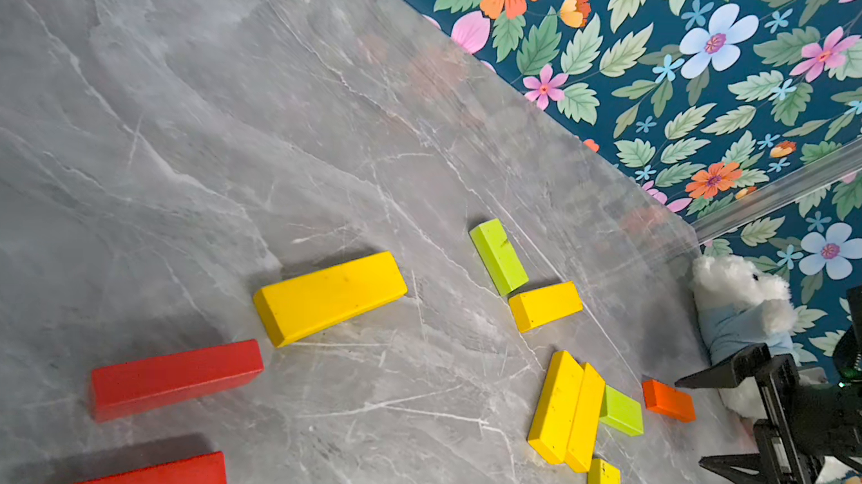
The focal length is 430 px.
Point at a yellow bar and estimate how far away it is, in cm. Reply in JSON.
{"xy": [583, 434], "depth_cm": 36.8}
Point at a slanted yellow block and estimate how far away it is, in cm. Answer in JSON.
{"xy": [557, 402], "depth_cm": 35.7}
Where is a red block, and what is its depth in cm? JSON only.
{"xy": [149, 383], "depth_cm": 17.4}
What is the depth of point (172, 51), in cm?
25.6
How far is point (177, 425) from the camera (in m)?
0.198
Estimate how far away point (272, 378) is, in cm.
23.2
